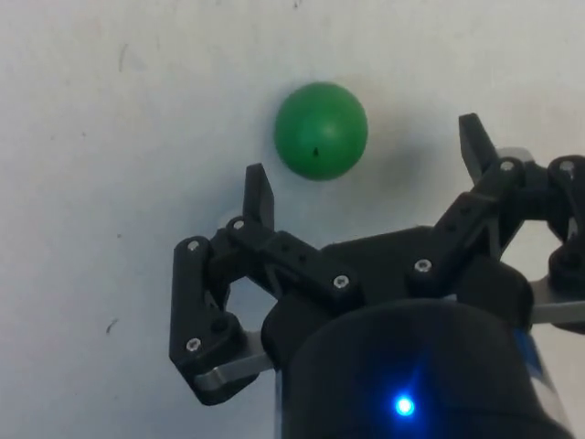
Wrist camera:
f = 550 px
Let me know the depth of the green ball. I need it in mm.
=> 235 mm
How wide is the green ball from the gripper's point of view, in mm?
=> 41 mm
